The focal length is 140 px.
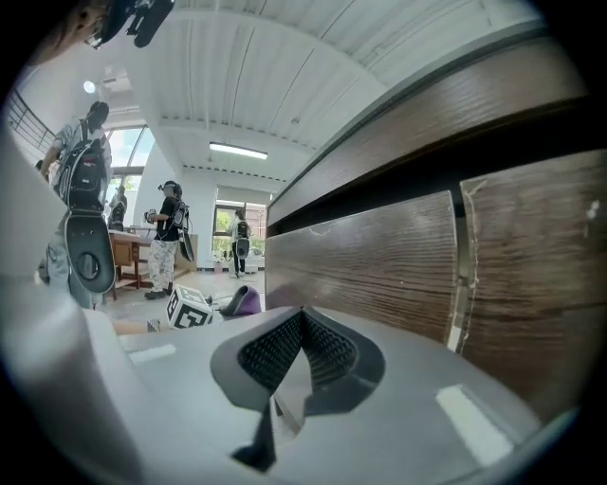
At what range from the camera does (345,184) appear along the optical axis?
0.125 m

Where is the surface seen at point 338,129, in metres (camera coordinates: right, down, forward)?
(0.703, -2.031, 2.373)

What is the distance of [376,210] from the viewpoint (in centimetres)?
9.8

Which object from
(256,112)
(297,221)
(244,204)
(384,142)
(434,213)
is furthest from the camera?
(244,204)

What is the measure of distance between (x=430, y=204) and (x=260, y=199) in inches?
192.21

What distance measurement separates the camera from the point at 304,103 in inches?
72.64

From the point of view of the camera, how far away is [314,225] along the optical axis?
170mm

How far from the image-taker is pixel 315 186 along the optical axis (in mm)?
172

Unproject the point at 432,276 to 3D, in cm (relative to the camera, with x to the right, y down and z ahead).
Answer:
(7.3, 2.3, 6.1)

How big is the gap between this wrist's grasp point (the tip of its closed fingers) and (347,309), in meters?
0.051

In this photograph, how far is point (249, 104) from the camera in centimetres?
180.3

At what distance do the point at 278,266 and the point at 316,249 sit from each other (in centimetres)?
13.7

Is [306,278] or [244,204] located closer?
[306,278]

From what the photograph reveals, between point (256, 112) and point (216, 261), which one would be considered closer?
point (256, 112)

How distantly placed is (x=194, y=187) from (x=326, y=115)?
13.045 ft

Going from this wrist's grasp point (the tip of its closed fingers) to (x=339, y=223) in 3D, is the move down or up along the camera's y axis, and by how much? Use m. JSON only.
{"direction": "up", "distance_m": 0.064}

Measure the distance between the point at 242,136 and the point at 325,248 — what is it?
3114 millimetres

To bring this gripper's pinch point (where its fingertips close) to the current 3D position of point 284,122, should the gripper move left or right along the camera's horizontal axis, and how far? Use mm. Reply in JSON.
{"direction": "left", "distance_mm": 318}

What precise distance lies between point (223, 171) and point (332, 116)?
3.482 metres

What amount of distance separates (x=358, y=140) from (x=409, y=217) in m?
0.082

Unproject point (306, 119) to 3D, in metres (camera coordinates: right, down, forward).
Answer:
(0.092, -2.068, 2.191)

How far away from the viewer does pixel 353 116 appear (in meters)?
2.020

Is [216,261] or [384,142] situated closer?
[384,142]

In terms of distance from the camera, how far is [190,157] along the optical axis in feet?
9.795

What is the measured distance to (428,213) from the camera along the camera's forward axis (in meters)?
0.066

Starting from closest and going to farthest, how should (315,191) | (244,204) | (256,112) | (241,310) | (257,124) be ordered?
1. (315,191)
2. (241,310)
3. (256,112)
4. (257,124)
5. (244,204)

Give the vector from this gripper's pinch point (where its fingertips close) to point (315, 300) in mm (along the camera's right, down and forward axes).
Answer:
(23, 26, 54)
